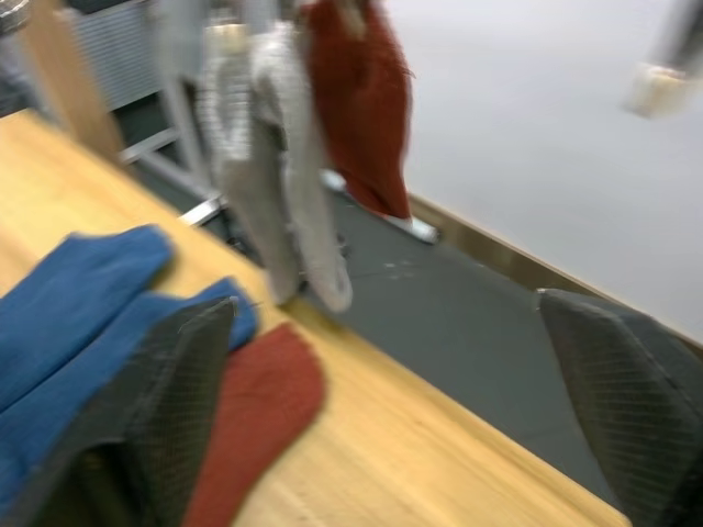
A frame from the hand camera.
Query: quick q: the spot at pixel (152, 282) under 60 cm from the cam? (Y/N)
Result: Y.
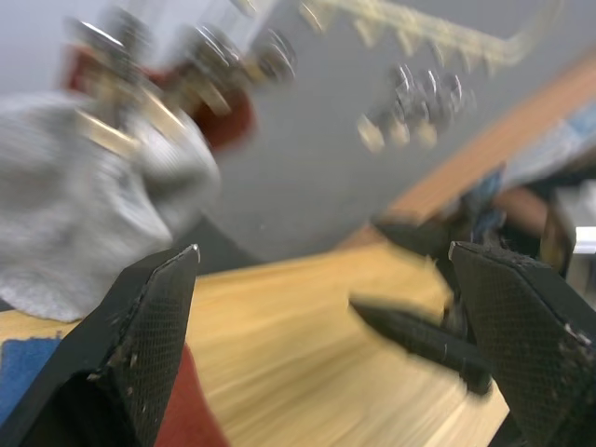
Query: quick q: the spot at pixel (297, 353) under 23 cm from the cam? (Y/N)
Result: N.
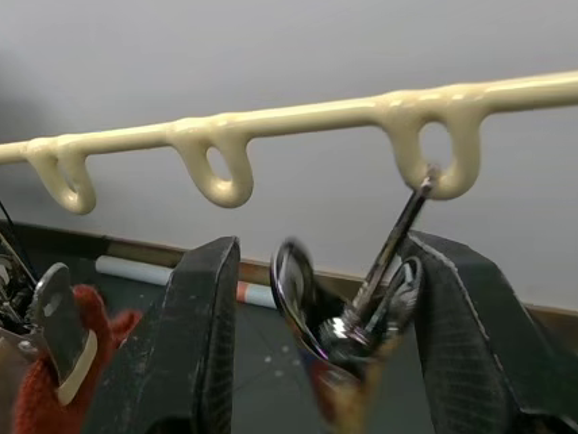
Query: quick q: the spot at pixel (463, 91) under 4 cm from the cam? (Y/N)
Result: N.
